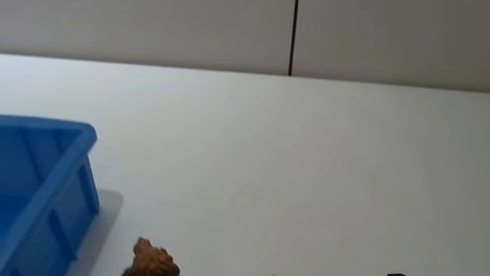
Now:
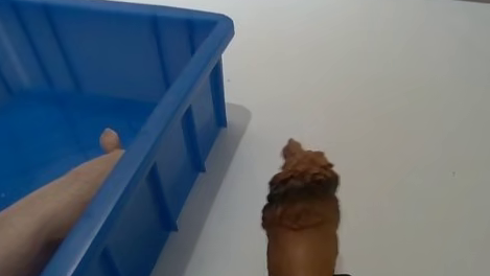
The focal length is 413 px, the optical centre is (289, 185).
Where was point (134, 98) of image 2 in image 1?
[9, 192]
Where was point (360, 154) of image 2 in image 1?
[220, 227]
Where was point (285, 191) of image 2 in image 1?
out of view
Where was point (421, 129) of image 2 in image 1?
[273, 199]
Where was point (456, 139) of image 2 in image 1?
[300, 206]
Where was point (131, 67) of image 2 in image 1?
[3, 166]
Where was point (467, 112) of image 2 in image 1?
[312, 181]
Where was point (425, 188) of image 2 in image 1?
[272, 253]
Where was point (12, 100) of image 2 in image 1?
out of view
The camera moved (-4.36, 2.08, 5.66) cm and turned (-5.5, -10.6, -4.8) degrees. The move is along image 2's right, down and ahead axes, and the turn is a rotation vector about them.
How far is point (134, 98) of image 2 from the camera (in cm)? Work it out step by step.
Match in image 1: (9, 192)
Lens distortion: small
Corrected for the turn = (9, 192) rotated by (5.5, 10.6, 4.8) degrees = (110, 135)
Shift in y = 135 - 98 = 37 px
Pixels from centre = 135 - 185 = -50 px
Depth = (focal length · move down - pixels from centre · move ahead) / shift = (413 · 2.08 - (-50) · 5.66) / 37 = (859.04 - (-283)) / 37 = 1142.04 / 37 = 30.9 cm
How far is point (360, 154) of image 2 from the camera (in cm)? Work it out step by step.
Match in image 1: (220, 227)
Lens distortion: small
Corrected for the turn = (220, 227) rotated by (5.5, 10.6, 4.8) degrees = (296, 184)
Shift in x = 296 - 360 = -64 px
Pixels from centre = 296 - 289 = 7 px
Depth = (focal length · move right - pixels from centre · move ahead) / shift = (413 · (-4.36) - 7 · 5.66) / (-64) = (-1800.68 - 39.62) / (-64) = -1840.3 / (-64) = 28.8 cm
